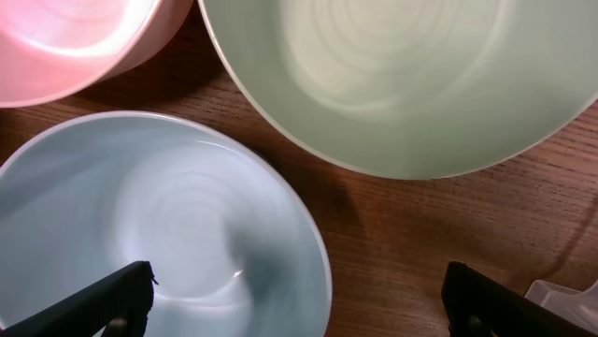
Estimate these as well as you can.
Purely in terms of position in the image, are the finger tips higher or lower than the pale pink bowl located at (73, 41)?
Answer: lower
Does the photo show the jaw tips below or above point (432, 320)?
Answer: above
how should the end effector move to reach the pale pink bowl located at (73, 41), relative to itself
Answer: 0.094 m left / 0.065 m up / 0.066 m forward
